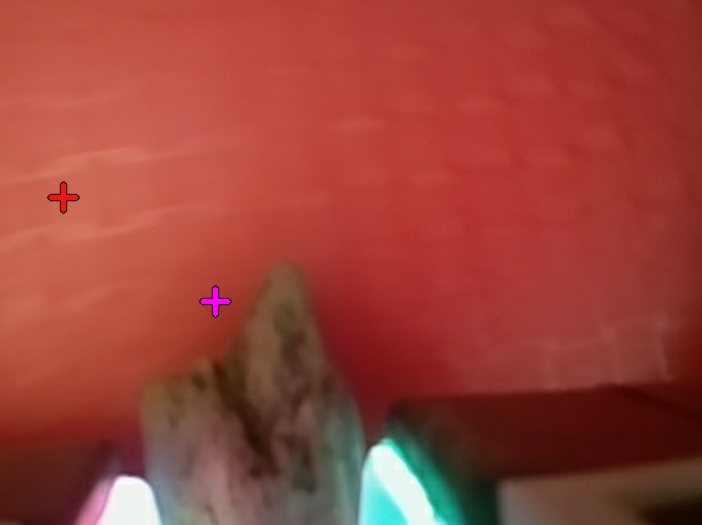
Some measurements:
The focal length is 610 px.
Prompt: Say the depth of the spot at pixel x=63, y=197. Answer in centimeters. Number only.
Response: 7.2

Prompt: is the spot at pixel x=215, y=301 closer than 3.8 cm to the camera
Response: no

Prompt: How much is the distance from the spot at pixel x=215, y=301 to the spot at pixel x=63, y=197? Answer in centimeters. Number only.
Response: 2.3

